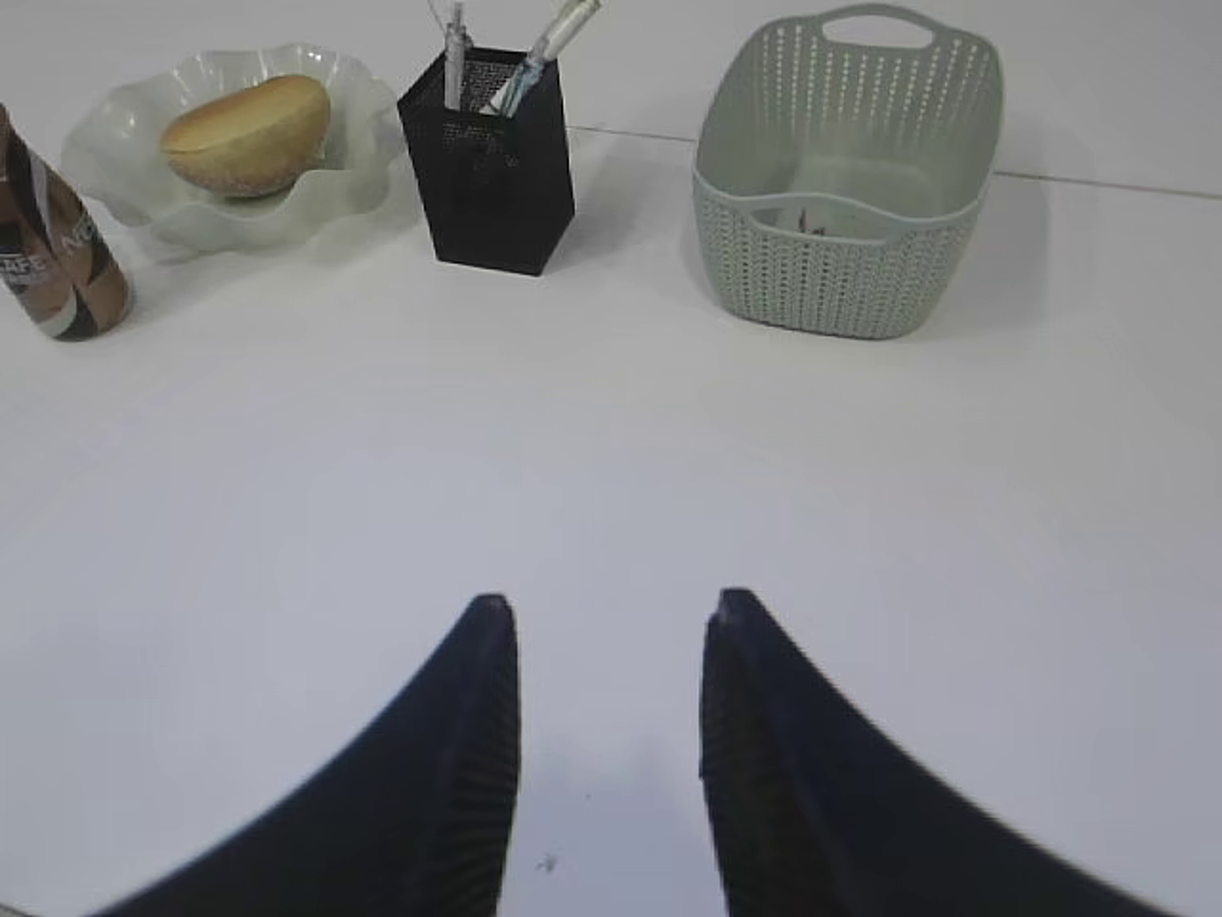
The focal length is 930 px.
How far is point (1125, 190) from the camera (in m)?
0.596
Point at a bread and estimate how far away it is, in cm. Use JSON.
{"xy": [243, 144], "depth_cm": 60.9}
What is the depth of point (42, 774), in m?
0.384
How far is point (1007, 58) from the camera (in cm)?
71.2
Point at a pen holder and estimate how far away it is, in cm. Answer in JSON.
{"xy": [493, 180], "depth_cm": 53.3}
